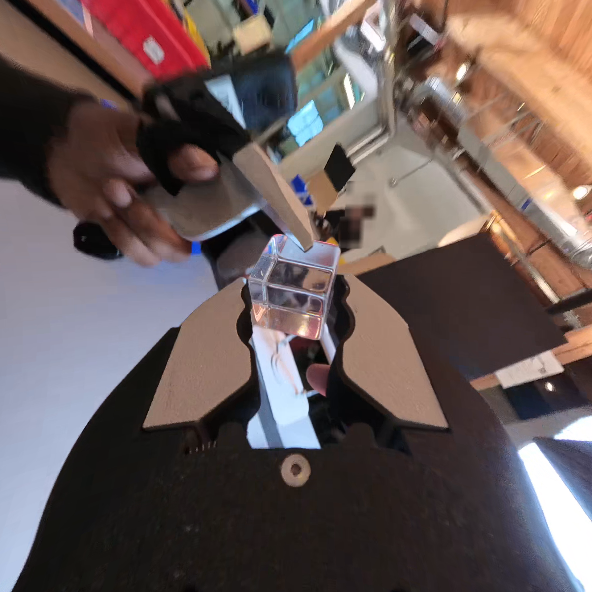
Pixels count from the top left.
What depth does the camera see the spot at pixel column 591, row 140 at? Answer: It's 217 centimeters away.
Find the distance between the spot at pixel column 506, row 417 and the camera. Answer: It's roughly 422 centimeters from the lens.
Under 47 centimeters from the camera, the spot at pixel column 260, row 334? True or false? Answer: false
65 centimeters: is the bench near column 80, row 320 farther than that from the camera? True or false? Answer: false
